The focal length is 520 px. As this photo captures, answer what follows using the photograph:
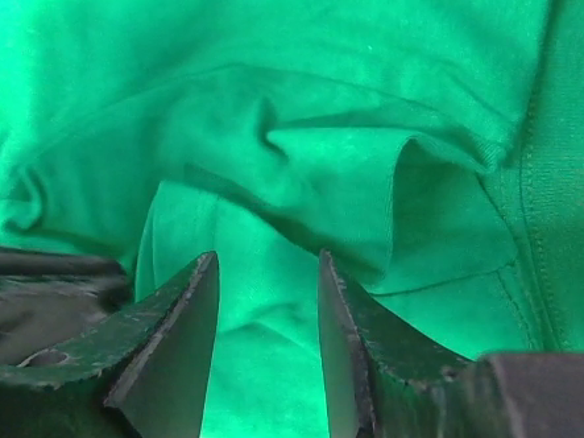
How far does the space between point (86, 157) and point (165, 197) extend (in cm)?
4.4

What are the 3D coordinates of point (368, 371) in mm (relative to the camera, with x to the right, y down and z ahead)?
(11, 21, 74)

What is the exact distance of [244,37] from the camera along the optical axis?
0.169 metres

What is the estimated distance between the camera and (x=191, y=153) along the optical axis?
18.7 cm

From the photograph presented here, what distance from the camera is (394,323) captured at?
9.5cm

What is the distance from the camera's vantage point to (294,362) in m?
0.200

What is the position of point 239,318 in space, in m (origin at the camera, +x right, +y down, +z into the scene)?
(-0.019, 0.036, 0.187)

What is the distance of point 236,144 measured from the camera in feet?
0.580

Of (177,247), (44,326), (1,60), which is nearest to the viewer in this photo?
(44,326)

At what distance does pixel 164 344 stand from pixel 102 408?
2.8 centimetres

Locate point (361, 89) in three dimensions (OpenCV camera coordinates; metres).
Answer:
(0.022, -0.040, 0.159)

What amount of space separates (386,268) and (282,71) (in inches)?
2.83

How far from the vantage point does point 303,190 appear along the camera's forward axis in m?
0.168

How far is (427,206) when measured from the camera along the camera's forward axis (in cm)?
16.5

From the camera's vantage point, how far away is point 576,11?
14.1cm

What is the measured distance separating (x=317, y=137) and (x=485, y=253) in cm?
6.4

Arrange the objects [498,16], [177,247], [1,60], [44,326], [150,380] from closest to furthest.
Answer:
[150,380]
[498,16]
[44,326]
[177,247]
[1,60]

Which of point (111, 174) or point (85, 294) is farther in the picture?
point (111, 174)

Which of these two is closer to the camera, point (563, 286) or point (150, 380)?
point (150, 380)

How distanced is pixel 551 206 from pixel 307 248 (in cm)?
7.5

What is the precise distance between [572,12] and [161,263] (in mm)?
151

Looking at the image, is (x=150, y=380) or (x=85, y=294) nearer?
(x=150, y=380)

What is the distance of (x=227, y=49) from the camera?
173 mm
